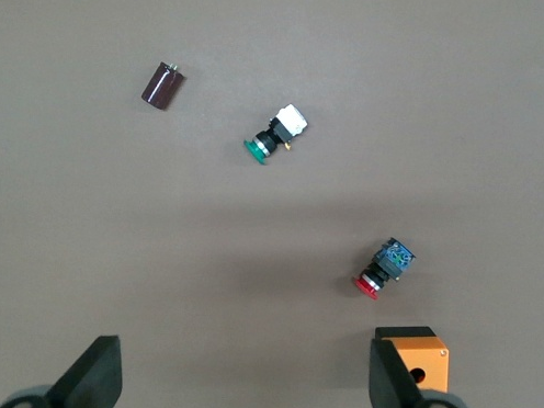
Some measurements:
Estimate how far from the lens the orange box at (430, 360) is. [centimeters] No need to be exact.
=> 52
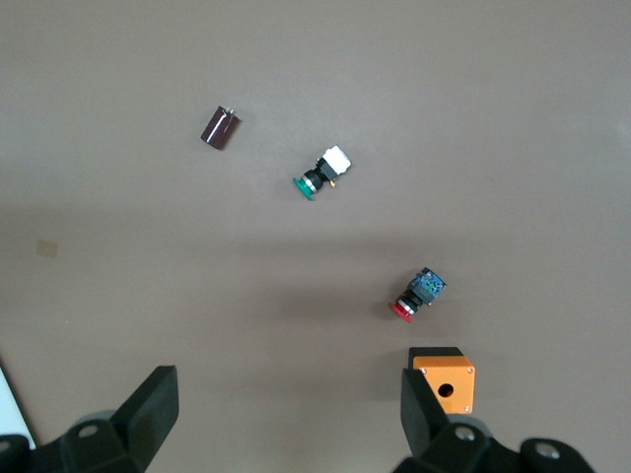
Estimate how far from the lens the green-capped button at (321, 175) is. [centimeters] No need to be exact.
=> 52
